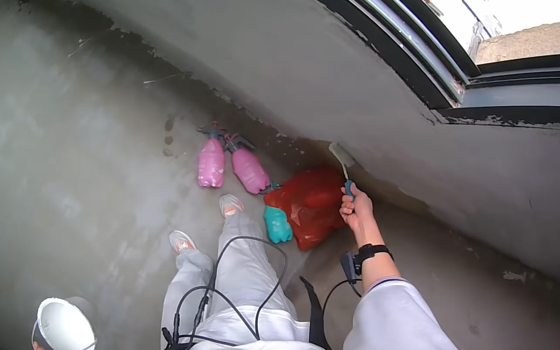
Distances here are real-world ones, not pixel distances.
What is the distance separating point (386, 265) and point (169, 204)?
3.793 ft

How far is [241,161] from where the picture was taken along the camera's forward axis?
124.7 cm

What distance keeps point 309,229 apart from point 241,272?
2.492ft

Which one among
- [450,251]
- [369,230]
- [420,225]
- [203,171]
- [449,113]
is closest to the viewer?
[449,113]

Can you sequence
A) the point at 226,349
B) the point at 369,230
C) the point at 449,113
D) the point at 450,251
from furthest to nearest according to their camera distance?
the point at 450,251 → the point at 369,230 → the point at 226,349 → the point at 449,113

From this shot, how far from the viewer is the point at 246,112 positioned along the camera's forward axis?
1.314 metres

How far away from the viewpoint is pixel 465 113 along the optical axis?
264 mm

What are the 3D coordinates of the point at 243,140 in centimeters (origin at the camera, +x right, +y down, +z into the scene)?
(-17.0, -16.3, 124.0)

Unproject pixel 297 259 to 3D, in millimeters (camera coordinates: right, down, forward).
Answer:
(105, 490, 1490)

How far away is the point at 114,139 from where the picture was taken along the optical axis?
1.211m

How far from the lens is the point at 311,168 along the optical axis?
1400mm

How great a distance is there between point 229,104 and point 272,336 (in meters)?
1.114

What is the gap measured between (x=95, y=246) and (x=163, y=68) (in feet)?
3.597

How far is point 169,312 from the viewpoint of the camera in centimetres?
81.4

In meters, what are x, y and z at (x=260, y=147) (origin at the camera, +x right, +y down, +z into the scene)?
(-0.097, -0.139, 1.358)

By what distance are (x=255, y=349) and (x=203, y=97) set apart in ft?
3.887

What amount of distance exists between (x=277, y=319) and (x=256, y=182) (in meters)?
0.814

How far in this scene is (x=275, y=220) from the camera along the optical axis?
4.297 feet

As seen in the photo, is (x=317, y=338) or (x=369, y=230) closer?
(x=317, y=338)

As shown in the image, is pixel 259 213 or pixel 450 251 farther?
pixel 259 213

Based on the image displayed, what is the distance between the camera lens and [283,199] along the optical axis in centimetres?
135.5

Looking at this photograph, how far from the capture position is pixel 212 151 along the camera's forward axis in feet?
3.993
